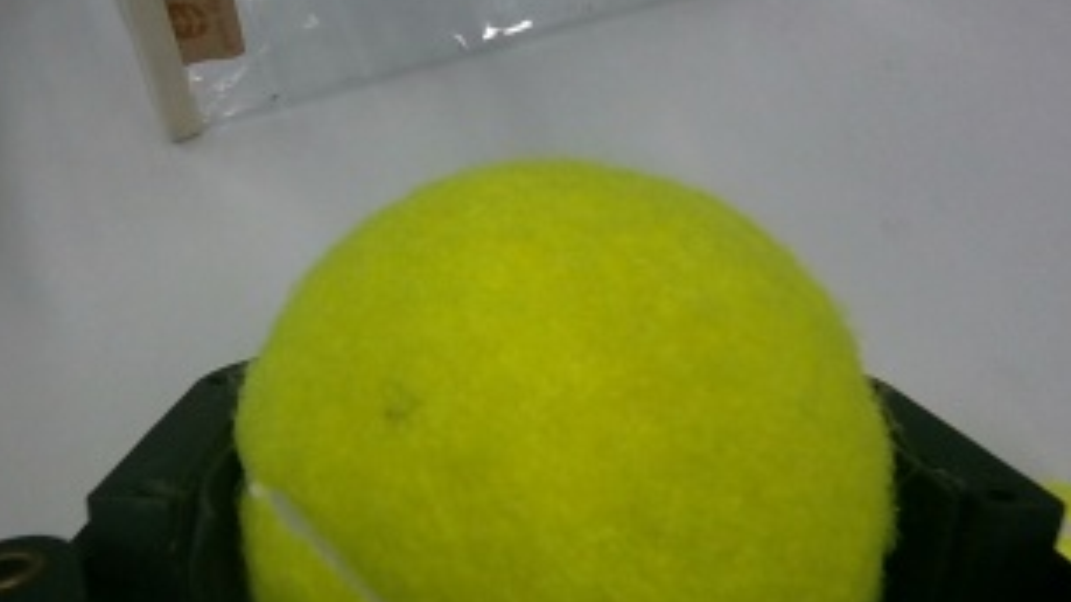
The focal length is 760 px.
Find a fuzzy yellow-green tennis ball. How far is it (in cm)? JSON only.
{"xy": [561, 439], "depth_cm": 6.0}
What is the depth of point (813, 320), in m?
0.07
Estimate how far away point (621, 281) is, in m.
0.07
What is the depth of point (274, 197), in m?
0.23
